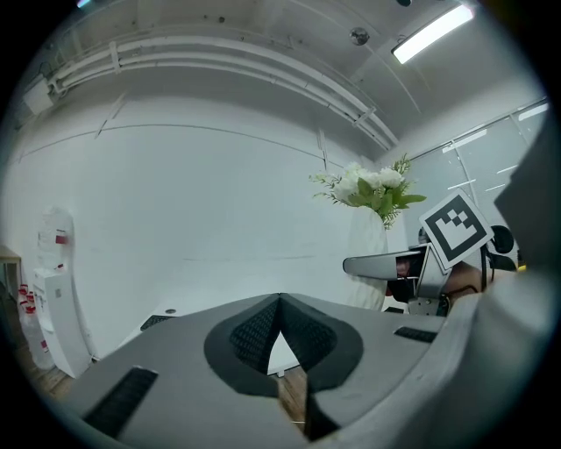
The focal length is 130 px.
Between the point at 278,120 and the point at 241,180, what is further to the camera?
the point at 278,120

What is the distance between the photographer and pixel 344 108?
61.01 inches

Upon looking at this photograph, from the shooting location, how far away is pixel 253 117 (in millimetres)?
1375

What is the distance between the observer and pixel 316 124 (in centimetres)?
187.9

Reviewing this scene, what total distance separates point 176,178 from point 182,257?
67.1cm

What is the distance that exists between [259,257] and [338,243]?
990 millimetres

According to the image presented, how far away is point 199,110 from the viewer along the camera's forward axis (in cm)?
108.3

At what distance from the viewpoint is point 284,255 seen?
1204mm

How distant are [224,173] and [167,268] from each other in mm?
939

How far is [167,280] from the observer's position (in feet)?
2.575

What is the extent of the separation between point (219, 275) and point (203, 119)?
5.240 feet

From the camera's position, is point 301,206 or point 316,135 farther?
point 316,135

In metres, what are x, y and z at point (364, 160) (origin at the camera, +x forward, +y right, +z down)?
(2.383, 1.764, -1.363)

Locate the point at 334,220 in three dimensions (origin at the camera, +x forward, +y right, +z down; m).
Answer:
(1.574, 0.660, -0.044)

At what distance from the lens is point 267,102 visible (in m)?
1.523

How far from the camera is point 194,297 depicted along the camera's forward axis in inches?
33.25

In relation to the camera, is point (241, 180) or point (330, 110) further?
point (330, 110)
